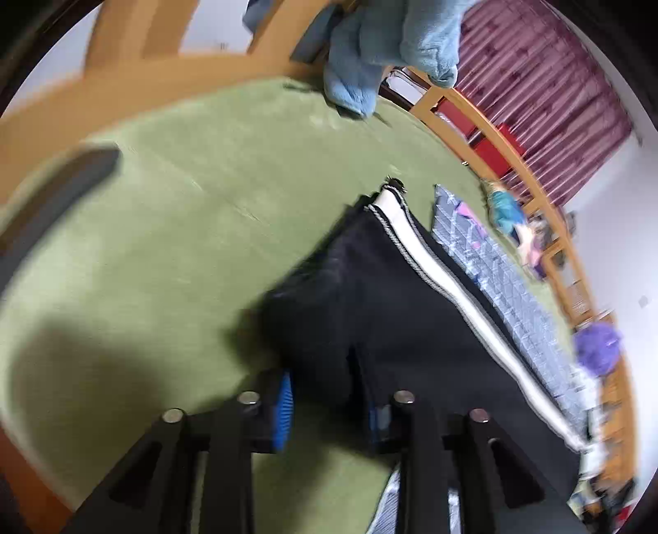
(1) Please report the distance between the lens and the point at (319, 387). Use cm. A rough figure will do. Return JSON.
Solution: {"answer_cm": 10}
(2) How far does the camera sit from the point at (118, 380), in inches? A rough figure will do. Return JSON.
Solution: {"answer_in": 3}
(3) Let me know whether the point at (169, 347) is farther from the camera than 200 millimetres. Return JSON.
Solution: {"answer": false}
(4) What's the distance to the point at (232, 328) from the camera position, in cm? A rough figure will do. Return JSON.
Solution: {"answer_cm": 12}
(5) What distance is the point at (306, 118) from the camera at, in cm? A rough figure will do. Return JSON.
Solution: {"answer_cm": 32}
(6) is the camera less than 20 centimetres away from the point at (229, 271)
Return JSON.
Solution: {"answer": true}
